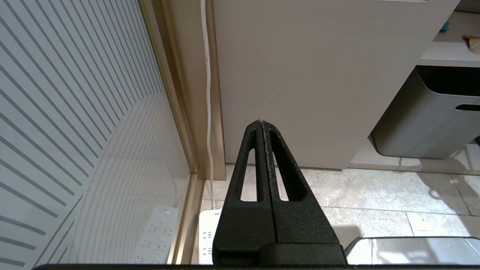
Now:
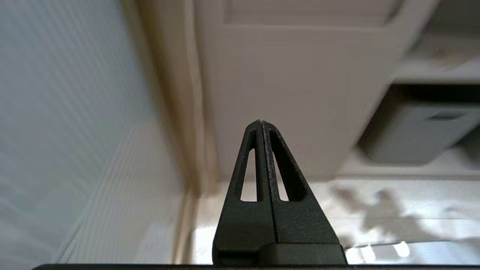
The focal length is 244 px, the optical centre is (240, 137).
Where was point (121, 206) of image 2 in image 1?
[124, 182]
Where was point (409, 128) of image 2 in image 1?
[430, 118]
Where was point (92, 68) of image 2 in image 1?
[93, 33]
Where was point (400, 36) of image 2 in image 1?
[429, 13]
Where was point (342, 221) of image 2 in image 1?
[351, 211]
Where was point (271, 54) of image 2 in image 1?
[286, 31]
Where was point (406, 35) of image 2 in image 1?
[436, 11]
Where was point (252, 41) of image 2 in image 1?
[266, 16]
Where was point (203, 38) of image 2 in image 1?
[214, 11]
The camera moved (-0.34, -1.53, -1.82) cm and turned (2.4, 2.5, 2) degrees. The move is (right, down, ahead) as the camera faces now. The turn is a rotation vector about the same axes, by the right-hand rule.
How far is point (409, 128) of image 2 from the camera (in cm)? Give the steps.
Match in image 1: (430, 118)
Lens distortion: small
With the camera's turn undone = (430, 118) rotated by (-2.4, -2.5, -2) degrees = (412, 122)
Parallax in y = 122 - 128 = -6 px, too small to triangulate
Depth ≈ 68.3 cm
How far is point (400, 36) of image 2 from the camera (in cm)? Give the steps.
Match in image 1: (429, 13)
Lens distortion: small
With the camera's turn undone = (429, 13) rotated by (-2.4, -2.5, -2) degrees = (405, 23)
Parallax in y = 23 - 36 = -13 px
Pixels from centre = 23 - 137 = -114 px
Depth = (focal length · move down - pixels from centre · move ahead) / parallax = (244 · (-1.53) - (-114) · (-1.82)) / (-13) = (-373.32 - 207.48) / (-13) = -580.8 / (-13) = 44.7 cm
